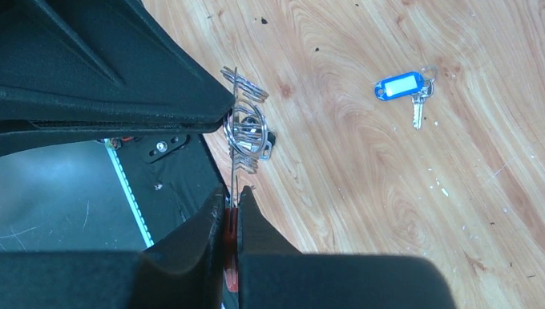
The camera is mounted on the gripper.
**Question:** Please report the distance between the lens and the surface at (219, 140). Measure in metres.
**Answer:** approx. 0.420 m

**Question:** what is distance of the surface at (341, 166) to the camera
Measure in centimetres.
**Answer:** approx. 38.5 cm

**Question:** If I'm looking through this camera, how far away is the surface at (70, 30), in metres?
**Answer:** approx. 0.102 m

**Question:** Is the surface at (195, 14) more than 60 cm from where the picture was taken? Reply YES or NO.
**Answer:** NO

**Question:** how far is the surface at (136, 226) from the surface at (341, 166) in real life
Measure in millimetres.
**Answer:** approx. 271 mm

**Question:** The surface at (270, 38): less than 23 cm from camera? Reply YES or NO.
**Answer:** NO

